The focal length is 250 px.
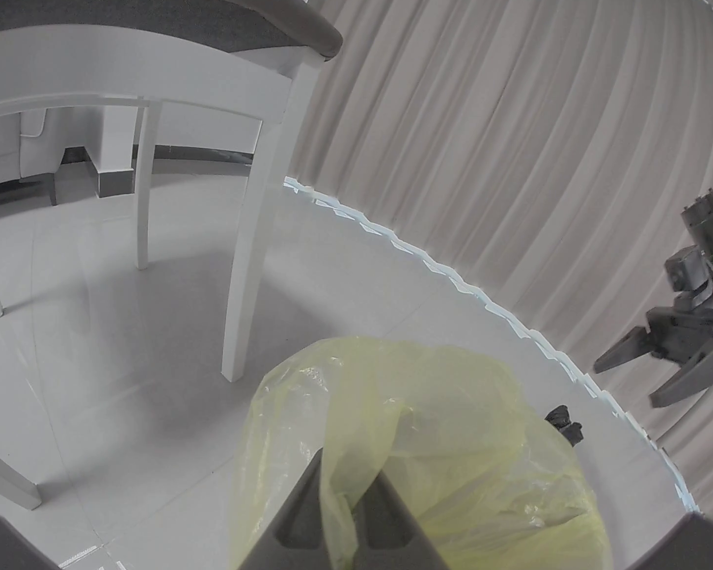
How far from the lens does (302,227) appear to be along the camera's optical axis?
41.77 inches

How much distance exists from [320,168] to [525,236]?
4.175 ft

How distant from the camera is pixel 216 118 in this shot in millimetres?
1445

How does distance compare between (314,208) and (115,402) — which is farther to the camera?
(314,208)

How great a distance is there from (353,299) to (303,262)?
0.668 feet

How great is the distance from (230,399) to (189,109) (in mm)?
1815

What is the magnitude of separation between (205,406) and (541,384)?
104.9 centimetres

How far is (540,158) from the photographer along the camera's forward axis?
0.98 metres

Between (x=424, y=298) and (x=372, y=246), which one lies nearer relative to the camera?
(x=424, y=298)

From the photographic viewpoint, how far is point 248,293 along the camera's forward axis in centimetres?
28.3

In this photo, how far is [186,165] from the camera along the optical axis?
132.5 centimetres

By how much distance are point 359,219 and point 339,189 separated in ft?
0.82

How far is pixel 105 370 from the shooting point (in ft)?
0.84

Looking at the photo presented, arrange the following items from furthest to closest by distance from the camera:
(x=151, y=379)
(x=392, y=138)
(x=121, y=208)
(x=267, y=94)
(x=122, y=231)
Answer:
(x=392, y=138) → (x=121, y=208) → (x=122, y=231) → (x=151, y=379) → (x=267, y=94)

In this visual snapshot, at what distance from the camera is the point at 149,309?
388 mm

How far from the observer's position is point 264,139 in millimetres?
205

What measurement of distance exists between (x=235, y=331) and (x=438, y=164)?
1.31m

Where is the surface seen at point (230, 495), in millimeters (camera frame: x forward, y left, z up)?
(214, 147, -244)

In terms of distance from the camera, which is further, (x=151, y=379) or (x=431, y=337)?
(x=431, y=337)

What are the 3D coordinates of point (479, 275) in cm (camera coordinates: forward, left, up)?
(125.9, -63.8, 6.0)

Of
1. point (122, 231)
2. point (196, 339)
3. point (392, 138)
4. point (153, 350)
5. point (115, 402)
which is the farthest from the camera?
point (392, 138)

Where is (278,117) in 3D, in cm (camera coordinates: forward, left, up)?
(18.9, 6.2, 14.2)

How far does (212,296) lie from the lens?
494mm
